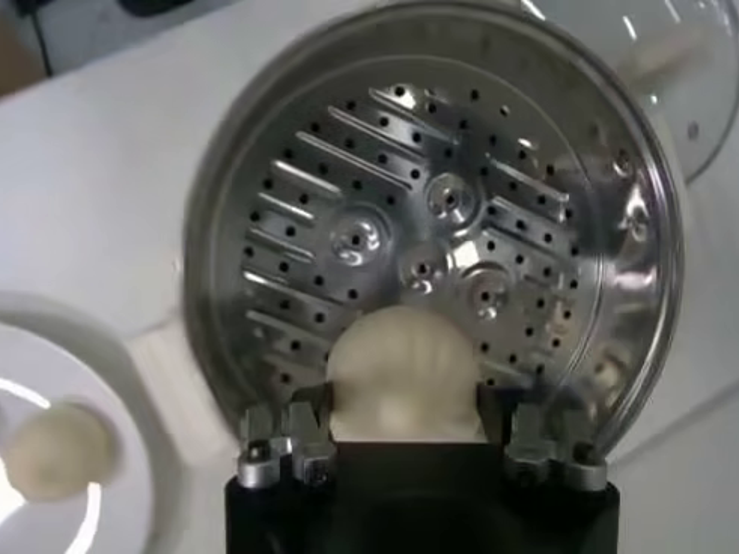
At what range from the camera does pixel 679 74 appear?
1.716ft

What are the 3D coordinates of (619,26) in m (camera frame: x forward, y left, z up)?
(0.507, -0.262, 0.262)

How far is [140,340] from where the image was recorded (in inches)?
17.61

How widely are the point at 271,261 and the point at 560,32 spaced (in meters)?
0.218

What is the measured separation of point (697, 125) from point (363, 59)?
1.436 feet

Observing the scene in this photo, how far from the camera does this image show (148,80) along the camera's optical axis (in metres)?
0.434

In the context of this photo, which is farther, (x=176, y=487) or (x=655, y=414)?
(x=655, y=414)

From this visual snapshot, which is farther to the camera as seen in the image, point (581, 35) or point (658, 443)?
point (658, 443)

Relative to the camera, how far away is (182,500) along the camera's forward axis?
465 mm

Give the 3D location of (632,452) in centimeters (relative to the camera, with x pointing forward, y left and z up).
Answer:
(55.4, -30.3, -20.1)

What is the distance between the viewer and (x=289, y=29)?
17.81 inches

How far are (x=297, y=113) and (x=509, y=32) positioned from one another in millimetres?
134

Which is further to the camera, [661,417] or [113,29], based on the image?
[113,29]

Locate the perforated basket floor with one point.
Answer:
(407,213)

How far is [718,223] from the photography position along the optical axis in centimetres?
55.2

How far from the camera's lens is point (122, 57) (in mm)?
430

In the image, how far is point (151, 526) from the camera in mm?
455

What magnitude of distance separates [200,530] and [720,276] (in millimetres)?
625
